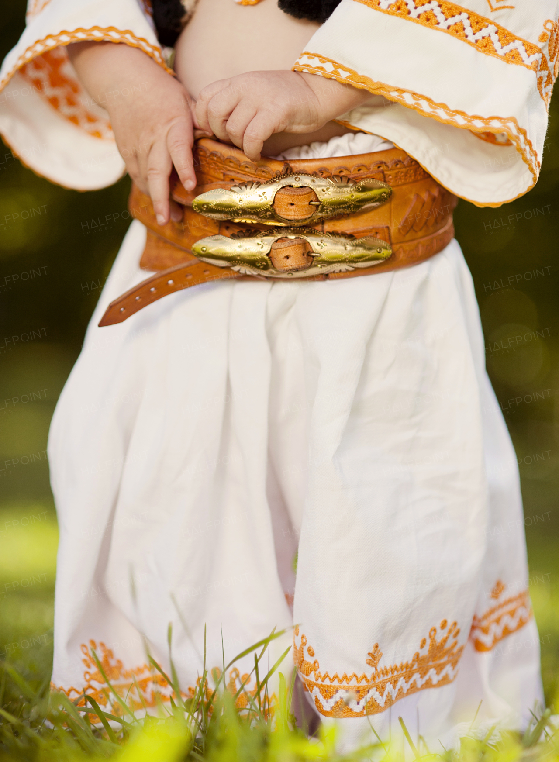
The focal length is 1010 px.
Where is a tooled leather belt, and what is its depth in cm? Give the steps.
Pixel: (288, 220)
Edges: (148, 242), (455, 199)
Apparent span = √((455 - 148)² + (242 - 199)²) = 310 px
Physical span ≈ 20.7 cm
Distance from the camera = focal length × physical span / apparent span = 1010 × 20.7 / 310 = 67.4 cm
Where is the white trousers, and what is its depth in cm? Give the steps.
Pixel: (308, 480)
Edges: (64, 388), (532, 617)
Apparent span = √((532 - 64)² + (617 - 388)²) = 521 px
Physical span ≈ 36.7 cm
Distance from the camera = focal length × physical span / apparent span = 1010 × 36.7 / 521 = 71.1 cm
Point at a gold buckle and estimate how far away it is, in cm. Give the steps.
Pixel: (292, 200)
Edges: (192, 206), (391, 192)
Apparent span = √((391 - 192)² + (206 - 192)²) = 199 px
Physical span ≈ 13.0 cm
Distance from the camera = focal length × physical span / apparent span = 1010 × 13.0 / 199 = 66.0 cm
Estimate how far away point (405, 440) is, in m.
0.69
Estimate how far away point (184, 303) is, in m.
0.72
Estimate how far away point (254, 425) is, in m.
0.70
